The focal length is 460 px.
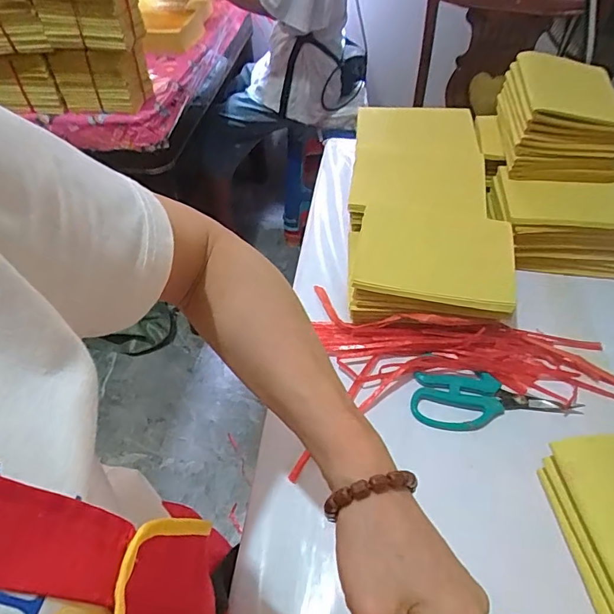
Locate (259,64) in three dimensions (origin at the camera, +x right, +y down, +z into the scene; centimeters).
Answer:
(-17.2, -88.8, 169.8)

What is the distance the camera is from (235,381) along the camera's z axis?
153.8cm

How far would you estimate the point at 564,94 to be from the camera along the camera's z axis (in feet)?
2.07

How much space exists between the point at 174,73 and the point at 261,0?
1.010 feet

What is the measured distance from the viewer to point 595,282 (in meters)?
0.72

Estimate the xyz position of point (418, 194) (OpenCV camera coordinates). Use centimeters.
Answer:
(14.0, -14.1, 58.2)

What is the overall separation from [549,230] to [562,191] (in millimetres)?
77

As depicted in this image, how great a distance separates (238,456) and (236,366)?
1169mm

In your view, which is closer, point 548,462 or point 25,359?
point 25,359

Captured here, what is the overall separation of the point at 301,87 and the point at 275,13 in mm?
303

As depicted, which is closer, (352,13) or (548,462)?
(548,462)

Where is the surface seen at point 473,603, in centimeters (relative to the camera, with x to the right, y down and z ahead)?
(7.4, 13.1, 20.5)

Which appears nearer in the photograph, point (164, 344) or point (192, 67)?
point (192, 67)

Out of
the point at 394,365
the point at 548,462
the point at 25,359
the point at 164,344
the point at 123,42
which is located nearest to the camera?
the point at 25,359

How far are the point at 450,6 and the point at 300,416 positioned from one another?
138.5cm

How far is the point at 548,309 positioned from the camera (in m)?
0.77

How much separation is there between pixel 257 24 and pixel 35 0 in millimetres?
1003

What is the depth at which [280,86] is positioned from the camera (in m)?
1.53

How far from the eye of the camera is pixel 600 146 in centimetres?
53.3

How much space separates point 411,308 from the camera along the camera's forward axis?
47.8cm

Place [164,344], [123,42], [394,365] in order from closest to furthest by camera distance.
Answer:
[394,365] → [123,42] → [164,344]

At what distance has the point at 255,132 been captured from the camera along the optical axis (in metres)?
1.63

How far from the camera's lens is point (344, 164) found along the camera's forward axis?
0.78 m
